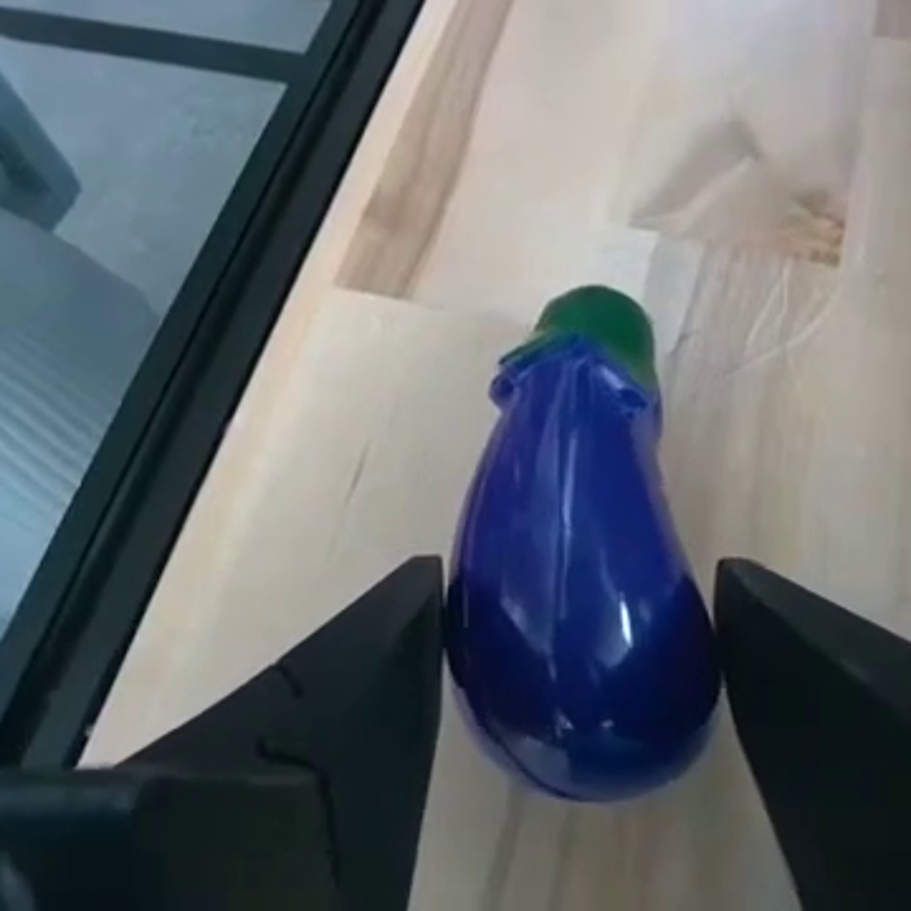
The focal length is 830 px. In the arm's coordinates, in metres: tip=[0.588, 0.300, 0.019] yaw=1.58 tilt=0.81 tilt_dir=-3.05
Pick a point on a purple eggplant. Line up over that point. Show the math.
Purple eggplant: pixel (578, 621)
Spot straight below the gripper: (599, 592)
Error right in the picture ≈ -0.003 m
Error up in the picture ≈ -0.007 m
Picture right, in the arm's axes = (cos(yaw), sin(yaw)) = (cos(1.58), sin(1.58)) = (-0.009, 1.000)
Picture up, in the arm's axes = (-sin(yaw), cos(yaw)) = (-1.000, -0.009)
Move = error right × picture right + error up × picture up = -0.003 × (-0.009, 1.000) + (-0.007) × (-1.000, -0.009) = (0.007, -0.003) m
Target = tip + move = (0.588, 0.300) + (0.007, -0.003) = (0.595, 0.297) m
Length of the move = √(0.007² + (-0.003)²) = 0.008 m
Lined up already (within 0.02 m)? 0.008 < 0.02, so yes
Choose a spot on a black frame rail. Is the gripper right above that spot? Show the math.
Black frame rail: pixel (223, 380)
Spot straight below the gripper: (599, 592)
Error right in the picture ≈ -0.065 m
Error up in the picture ≈ 0.045 m
Picture right, in the arm's axes = (cos(yaw), sin(yaw)) = (cos(1.58), sin(1.58)) = (-0.009, 1.000)
Picture up, in the arm's axes = (-sin(yaw), cos(yaw)) = (-1.000, -0.009)
Move = error right × picture right + error up × picture up = -0.065 × (-0.009, 1.000) + 0.045 × (-1.000, -0.009) = (-0.044, -0.065) m
Target = tip + move = (0.588, 0.300) + (-0.044, -0.065) = (0.544, 0.235) m
Length of the move = √((-0.044)² + (-0.065)²) = 0.078 m
Lined up (within 0.02 m)? 0.078 ≥ 0.02, so no
